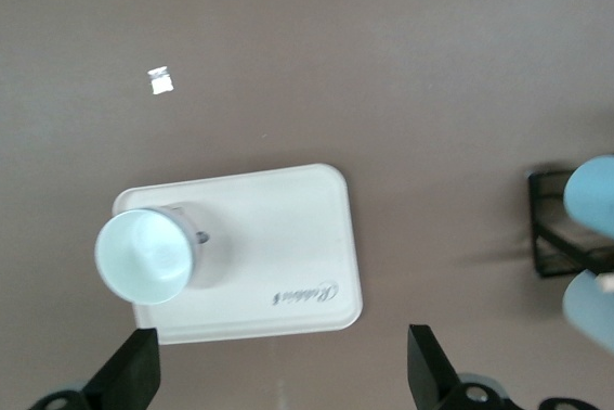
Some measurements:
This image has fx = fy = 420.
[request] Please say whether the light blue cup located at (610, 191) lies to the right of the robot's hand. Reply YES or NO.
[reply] YES
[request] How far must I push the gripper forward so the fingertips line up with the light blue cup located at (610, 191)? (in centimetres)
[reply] about 21.5 centimetres
